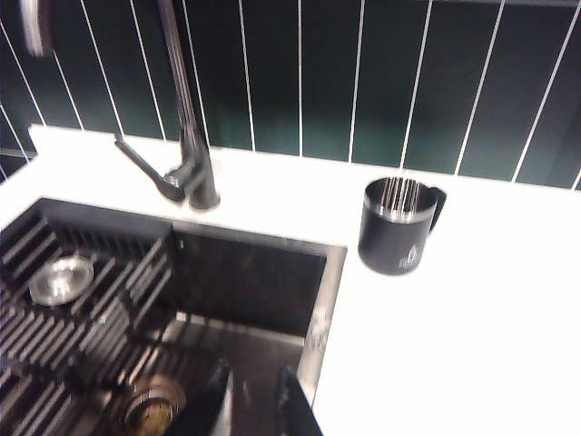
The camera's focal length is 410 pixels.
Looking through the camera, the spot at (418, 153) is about 0.593 meters away.
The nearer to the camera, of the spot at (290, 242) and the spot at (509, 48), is the spot at (509, 48).
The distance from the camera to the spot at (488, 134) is 0.551 meters.
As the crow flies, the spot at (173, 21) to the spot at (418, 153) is 0.363 meters.
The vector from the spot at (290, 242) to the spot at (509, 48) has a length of 0.357 meters.
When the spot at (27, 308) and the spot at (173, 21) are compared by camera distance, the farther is the spot at (27, 308).
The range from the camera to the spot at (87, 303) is 0.595 meters.
